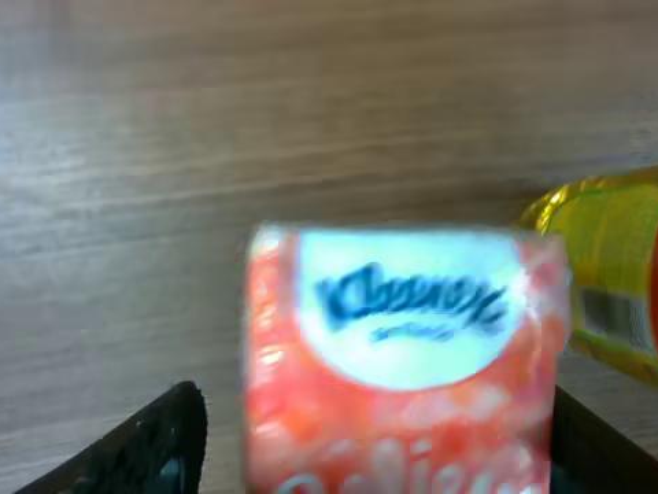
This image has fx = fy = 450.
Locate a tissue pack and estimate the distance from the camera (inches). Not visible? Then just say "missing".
(x=399, y=302), 3.1 inches
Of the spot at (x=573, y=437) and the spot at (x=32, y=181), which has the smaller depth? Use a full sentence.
The nearer to the camera, of the spot at (x=573, y=437) and the spot at (x=32, y=181), is the spot at (x=573, y=437).
